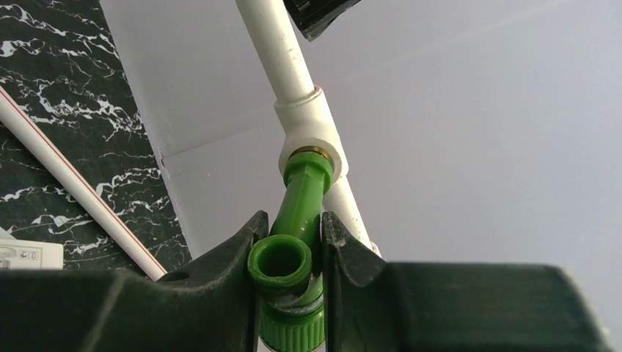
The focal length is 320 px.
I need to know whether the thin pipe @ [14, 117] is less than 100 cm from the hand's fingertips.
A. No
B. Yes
B
